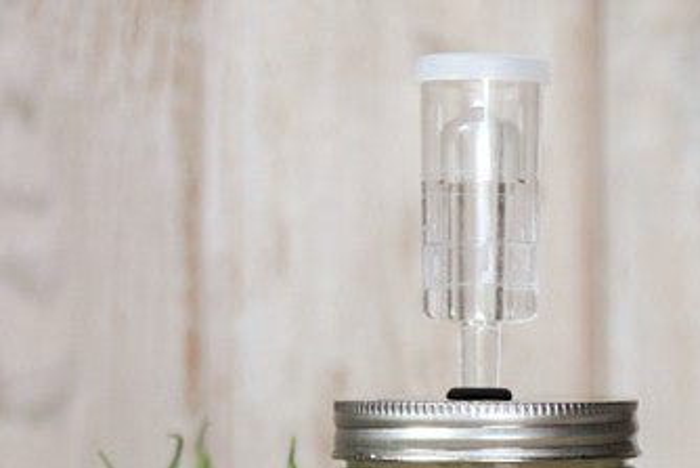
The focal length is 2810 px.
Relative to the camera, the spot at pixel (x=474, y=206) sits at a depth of eighty-seven centimetres.
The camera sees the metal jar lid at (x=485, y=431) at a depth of eighty centimetres.
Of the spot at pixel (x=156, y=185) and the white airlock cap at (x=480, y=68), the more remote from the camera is the spot at pixel (x=156, y=185).
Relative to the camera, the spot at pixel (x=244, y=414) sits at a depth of one hundred six centimetres.
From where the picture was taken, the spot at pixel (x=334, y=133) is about one hundred five centimetres away.
